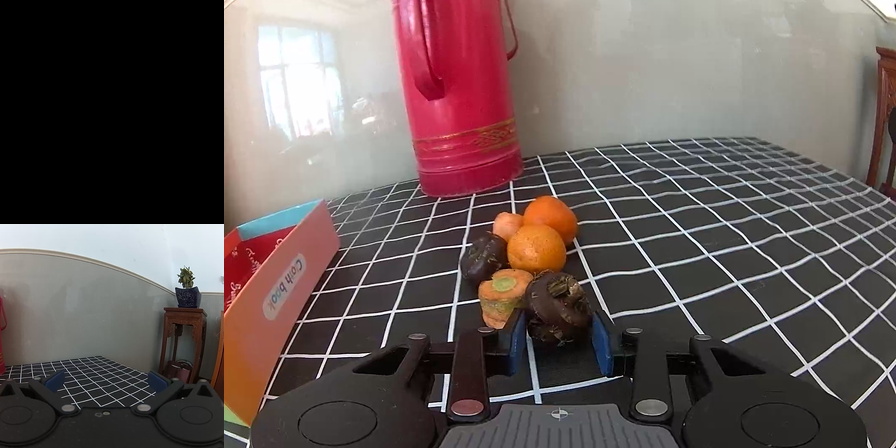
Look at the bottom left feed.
Between point (183, 338) and the potted plant seen at (187, 293), which is further from where the shot was taken? Answer: Farther: point (183, 338)
Is the separation between the carved wooden stand seen at (184, 318) and the camera under 600 millimeters? (yes/no) Answer: no
Could you estimate how far point (94, 385) is from the camera? Answer: About 360 millimeters from the camera.
which is nearer, point (0, 341) or point (90, 412) Answer: Point (90, 412) is nearer.
Quick one: depth of point (37, 262)? Answer: 454 millimeters, roughly.
Let me know the depth of point (119, 243). Answer: Estimated at 742 millimeters.
